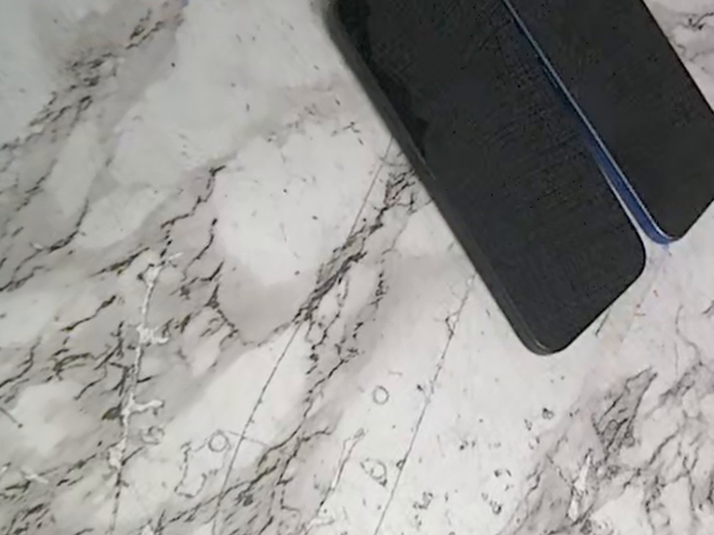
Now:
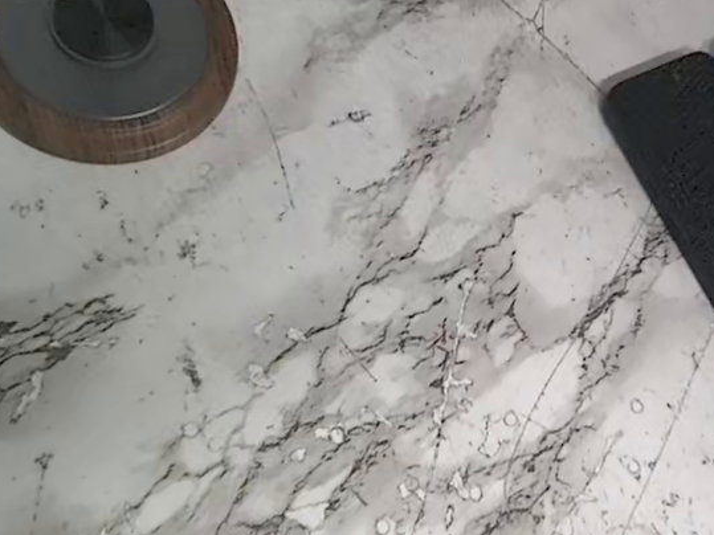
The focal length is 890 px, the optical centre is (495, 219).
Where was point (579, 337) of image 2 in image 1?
[306, 320]
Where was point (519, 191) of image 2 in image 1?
[220, 137]
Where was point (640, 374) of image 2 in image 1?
[383, 354]
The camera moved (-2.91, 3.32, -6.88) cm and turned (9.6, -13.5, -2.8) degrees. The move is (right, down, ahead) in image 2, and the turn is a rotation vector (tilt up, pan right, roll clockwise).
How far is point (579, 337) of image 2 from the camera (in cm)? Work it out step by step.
In image 1: (306, 320)
Lens distortion: small, but non-square pixels can throw off triangulation
Depth ≈ 35.2 cm
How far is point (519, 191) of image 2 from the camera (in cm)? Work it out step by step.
In image 1: (220, 137)
Lens distortion: small
Without the rotation = (220, 137) rotated by (-9.6, 13.5, 2.8) degrees = (439, 280)
Parallax in y = 280 − 191 = 89 px
Pixels from centre = 280 − 219 = 61 px
Depth = (focal length × move down − pixels from centre × move ahead) / parallax = (890 × 3.32 − 61 × (-6.88)) / 89 = (2954.8 − (-419.68)) / 89 = 3374.48 / 89 = 37.9 cm
